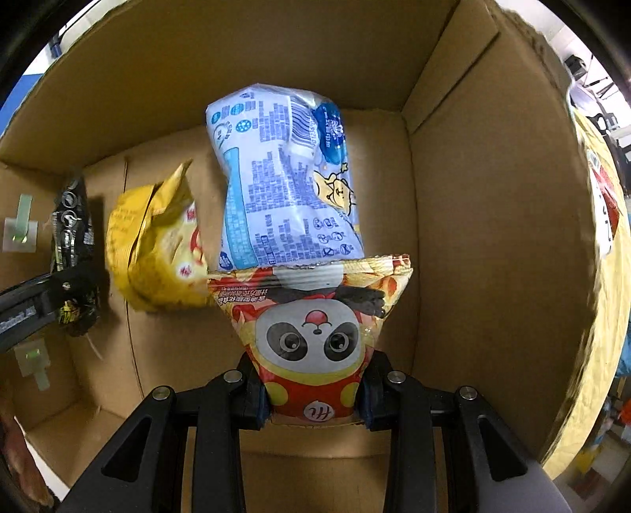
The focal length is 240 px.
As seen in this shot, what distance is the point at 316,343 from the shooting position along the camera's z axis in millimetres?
69

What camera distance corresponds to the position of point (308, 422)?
7.3cm

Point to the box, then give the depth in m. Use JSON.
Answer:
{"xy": [492, 236], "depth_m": 0.075}

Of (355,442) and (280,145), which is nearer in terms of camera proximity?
(280,145)

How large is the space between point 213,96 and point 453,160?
0.455ft

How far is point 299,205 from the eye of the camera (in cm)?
8.5

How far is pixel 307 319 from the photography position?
70mm

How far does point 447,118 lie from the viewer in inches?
3.54

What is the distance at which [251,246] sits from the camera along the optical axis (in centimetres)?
8.7

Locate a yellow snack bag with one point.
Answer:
(154, 252)

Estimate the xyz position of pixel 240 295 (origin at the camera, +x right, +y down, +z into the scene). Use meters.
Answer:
(-0.023, 0.009, 0.074)

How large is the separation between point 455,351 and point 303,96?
0.451ft

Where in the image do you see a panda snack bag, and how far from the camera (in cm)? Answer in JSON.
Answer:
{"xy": [311, 327], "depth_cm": 7.0}

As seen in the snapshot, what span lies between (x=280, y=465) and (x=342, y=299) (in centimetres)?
14.2

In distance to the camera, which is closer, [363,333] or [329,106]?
[363,333]

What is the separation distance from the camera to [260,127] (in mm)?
83

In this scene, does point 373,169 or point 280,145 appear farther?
point 373,169

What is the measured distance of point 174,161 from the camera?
131mm

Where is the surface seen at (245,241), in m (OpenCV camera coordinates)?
(-0.025, -0.009, 0.087)

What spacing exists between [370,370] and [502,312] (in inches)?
2.18
